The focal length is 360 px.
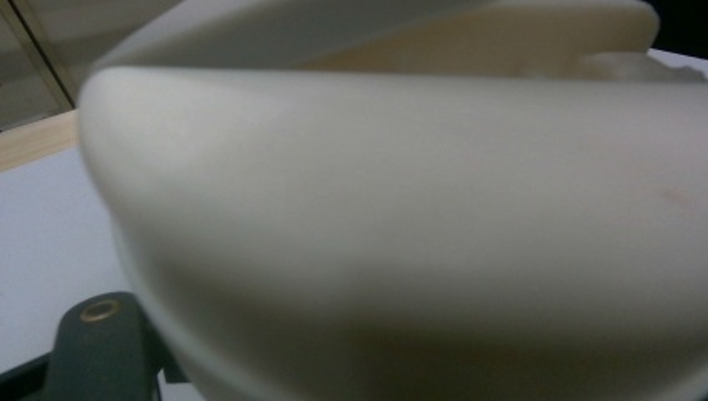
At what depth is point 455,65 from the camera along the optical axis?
5.04 inches

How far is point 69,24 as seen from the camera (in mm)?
1058

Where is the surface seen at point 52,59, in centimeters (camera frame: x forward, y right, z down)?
(107.0, -89.8, -42.1)

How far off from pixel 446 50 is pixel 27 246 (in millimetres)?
203

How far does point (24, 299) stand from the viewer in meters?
0.148

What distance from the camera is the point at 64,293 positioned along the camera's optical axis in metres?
0.150

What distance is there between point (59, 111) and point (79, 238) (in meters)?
1.298

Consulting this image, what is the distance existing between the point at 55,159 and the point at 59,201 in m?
0.044

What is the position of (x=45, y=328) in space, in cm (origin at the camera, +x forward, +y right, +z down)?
(13.9, -11.9, 4.9)

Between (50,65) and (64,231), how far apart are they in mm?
1253

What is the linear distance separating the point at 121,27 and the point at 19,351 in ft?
4.406

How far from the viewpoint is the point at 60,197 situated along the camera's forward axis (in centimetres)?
19.3

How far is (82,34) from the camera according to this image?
109.2cm

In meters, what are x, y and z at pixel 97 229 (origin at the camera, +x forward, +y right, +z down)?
(0.176, -0.126, 0.014)

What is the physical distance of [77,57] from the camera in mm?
1112

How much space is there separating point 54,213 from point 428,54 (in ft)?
0.648

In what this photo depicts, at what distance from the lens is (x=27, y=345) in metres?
0.134

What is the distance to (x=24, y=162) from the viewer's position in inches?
10.00
